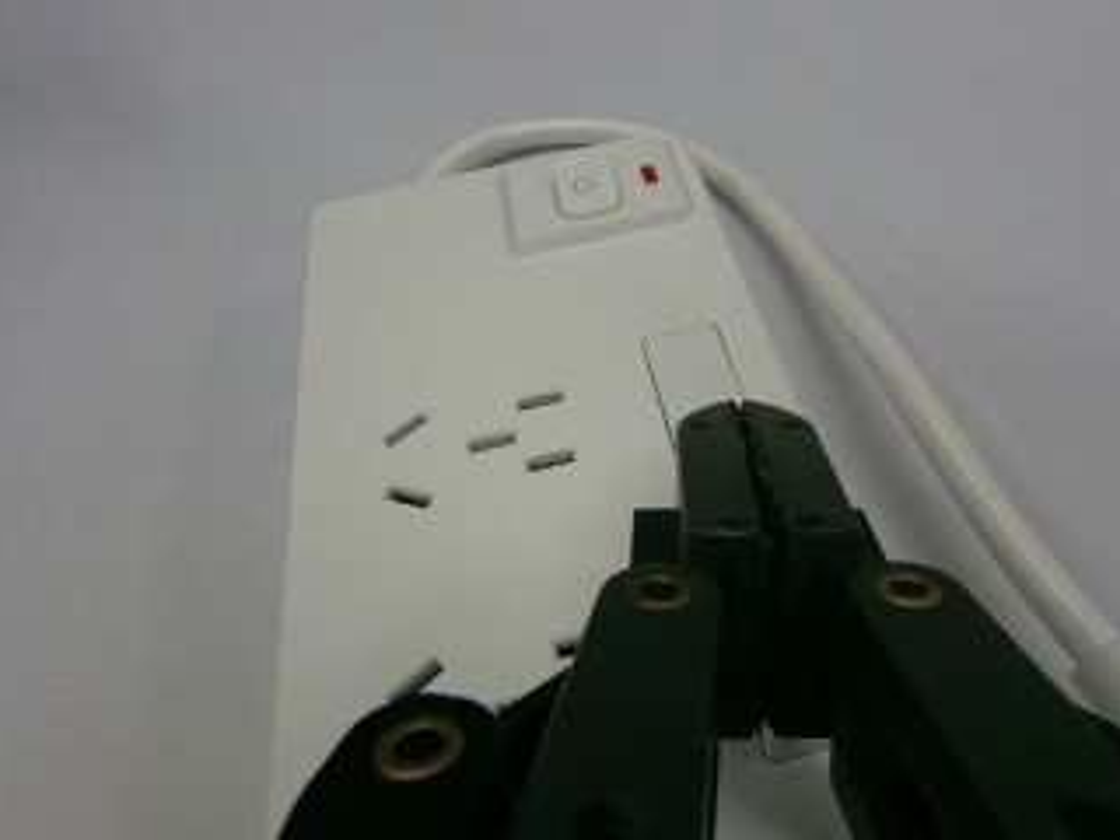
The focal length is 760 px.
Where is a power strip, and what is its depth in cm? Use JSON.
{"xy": [533, 323], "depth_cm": 13.8}
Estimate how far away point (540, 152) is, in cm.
21.1
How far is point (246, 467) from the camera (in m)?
0.154
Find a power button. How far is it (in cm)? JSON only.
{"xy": [586, 183], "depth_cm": 15.7}
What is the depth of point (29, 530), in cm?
14.9
